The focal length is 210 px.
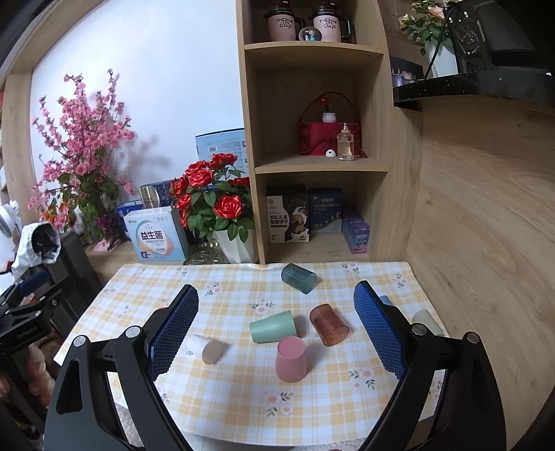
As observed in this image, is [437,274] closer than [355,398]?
No

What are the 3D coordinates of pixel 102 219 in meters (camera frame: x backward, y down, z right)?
(-0.972, -0.065, -1.018)

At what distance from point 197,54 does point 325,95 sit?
63.2cm

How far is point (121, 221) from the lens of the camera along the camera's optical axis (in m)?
1.02

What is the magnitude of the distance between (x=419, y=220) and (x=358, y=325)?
0.40 m

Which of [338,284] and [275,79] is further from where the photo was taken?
[275,79]

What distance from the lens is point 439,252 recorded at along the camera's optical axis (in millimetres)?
489

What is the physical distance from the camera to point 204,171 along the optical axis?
0.56 metres

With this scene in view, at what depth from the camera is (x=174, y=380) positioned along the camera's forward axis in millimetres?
372

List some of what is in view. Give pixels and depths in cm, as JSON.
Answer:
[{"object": "pink cup", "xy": [290, 359], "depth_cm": 33.8}, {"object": "dark teal cup", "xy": [299, 278], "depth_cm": 61.6}, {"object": "mint green cup", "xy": [272, 326], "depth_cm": 46.1}, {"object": "brown translucent cup", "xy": [329, 324], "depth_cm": 44.3}]

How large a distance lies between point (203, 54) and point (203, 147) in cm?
47.9

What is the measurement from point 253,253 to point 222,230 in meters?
0.17

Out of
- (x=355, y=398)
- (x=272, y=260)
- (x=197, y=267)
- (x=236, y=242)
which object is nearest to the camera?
(x=355, y=398)

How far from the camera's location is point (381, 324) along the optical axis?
79 mm

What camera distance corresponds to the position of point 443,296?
17.73 inches

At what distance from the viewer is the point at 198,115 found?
0.85 meters

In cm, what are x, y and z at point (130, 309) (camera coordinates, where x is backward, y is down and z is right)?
(-57.1, 26.8, -48.7)

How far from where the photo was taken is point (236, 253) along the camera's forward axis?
2.483 ft
